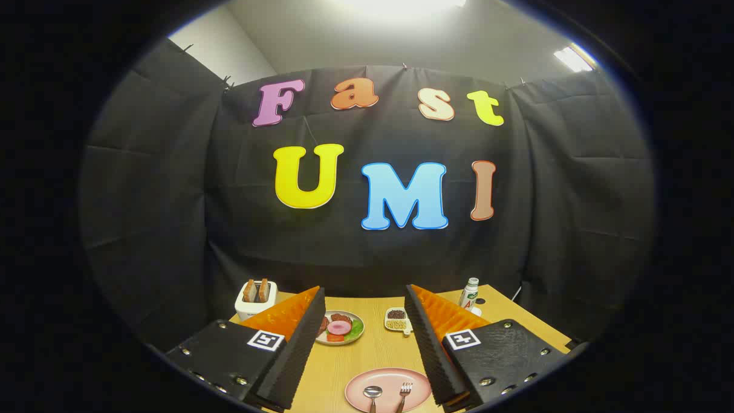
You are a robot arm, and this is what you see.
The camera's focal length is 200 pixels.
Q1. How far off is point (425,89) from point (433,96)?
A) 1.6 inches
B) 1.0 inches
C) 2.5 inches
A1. C

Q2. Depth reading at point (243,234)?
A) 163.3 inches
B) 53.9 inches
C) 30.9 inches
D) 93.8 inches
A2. C

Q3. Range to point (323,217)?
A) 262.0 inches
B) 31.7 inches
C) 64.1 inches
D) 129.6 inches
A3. B

